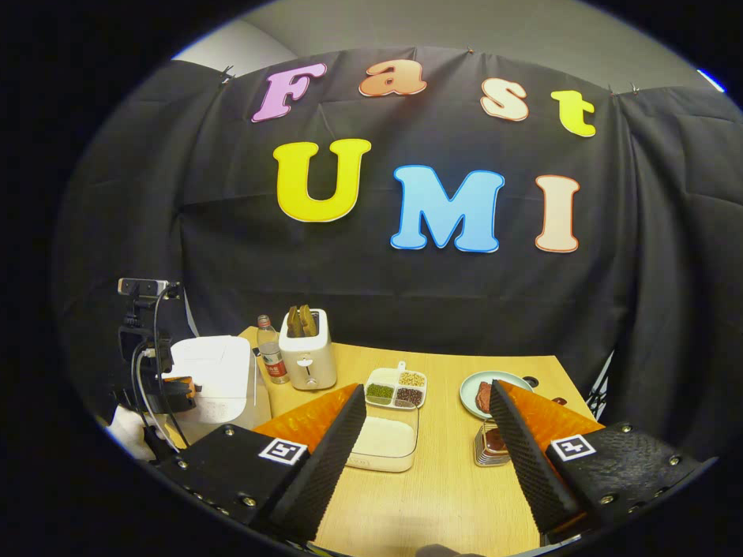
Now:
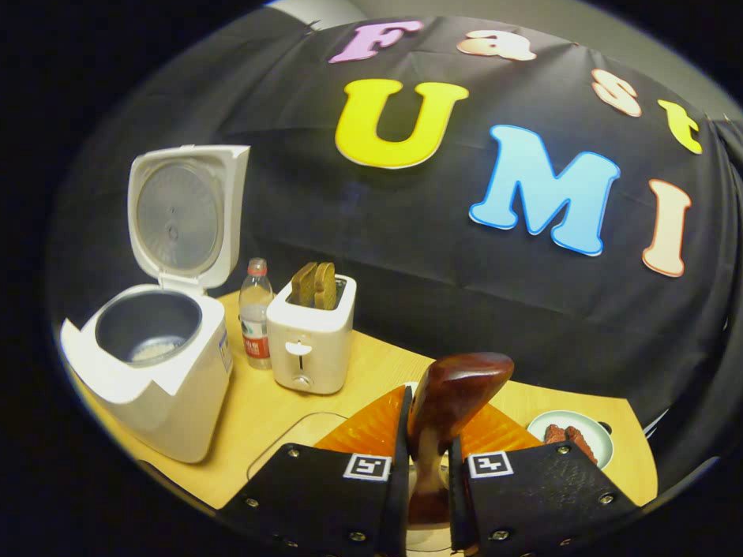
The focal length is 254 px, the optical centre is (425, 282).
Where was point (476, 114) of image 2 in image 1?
[382, 155]
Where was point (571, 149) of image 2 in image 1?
[460, 172]
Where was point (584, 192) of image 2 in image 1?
[475, 206]
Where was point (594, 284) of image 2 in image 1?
[499, 272]
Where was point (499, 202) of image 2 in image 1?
[410, 230]
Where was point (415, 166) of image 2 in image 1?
[344, 216]
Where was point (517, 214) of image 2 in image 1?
[426, 235]
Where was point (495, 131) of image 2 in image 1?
[397, 173]
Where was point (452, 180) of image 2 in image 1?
[373, 219]
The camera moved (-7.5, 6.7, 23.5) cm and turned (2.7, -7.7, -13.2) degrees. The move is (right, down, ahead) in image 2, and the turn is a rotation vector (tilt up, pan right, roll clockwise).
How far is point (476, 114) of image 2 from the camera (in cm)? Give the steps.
In image 1: (382, 155)
Lens distortion: too large to triangulate
Estimated depth ≈ 48.5 cm
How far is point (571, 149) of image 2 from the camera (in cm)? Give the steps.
In image 1: (460, 172)
Lens distortion: too large to triangulate
Estimated depth ≈ 47.1 cm
